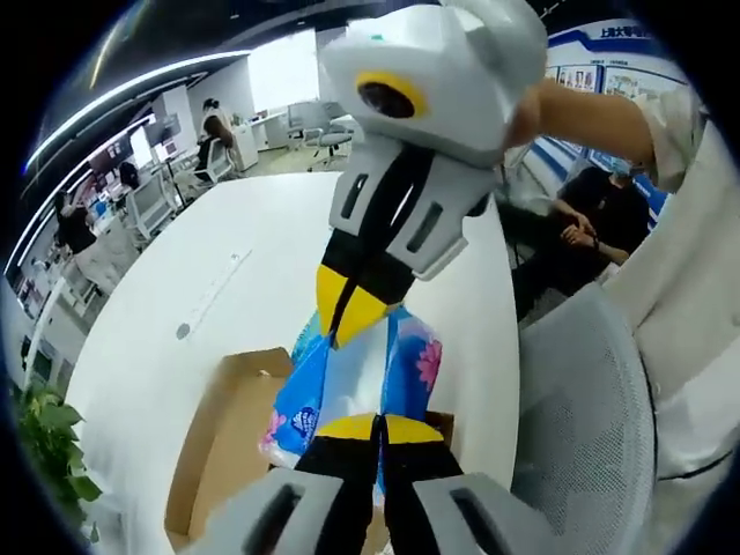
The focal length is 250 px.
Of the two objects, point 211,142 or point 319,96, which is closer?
point 211,142

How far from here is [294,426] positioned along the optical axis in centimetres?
12.7

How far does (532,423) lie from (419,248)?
1.075ft

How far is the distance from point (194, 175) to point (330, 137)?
63.37 inches

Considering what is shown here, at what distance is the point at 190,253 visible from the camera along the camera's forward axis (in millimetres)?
522

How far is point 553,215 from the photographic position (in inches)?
35.89

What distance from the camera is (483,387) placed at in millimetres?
301

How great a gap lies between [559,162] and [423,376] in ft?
9.574

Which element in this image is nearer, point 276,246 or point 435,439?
point 435,439

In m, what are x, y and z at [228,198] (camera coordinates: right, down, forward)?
(-0.571, -0.388, 0.718)

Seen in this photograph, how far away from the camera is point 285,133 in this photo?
3272 mm

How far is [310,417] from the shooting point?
0.127m

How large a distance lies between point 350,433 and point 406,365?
0.210 feet

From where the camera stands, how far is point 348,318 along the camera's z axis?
0.440 ft

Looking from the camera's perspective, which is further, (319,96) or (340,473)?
(319,96)

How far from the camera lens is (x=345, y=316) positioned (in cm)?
13.5

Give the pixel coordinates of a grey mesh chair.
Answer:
[590, 405]

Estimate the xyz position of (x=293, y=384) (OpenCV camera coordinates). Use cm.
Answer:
(-5.5, 5.1, 13.9)
